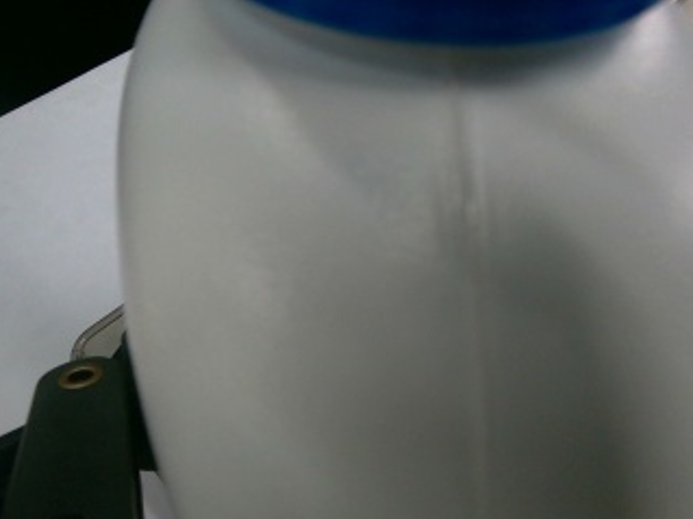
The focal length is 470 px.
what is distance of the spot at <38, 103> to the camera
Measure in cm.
34.4 centimeters
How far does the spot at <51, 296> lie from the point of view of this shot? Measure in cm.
24.9 centimeters
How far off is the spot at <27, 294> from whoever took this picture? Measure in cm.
24.9 centimeters
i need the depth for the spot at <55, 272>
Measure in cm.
25.7 centimeters
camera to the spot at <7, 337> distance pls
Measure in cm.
23.4 centimeters
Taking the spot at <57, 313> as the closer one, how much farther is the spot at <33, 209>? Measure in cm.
4.0 centimeters
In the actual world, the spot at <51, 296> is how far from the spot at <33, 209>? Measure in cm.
7.1 centimeters
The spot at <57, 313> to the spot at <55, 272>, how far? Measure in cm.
2.8 centimeters
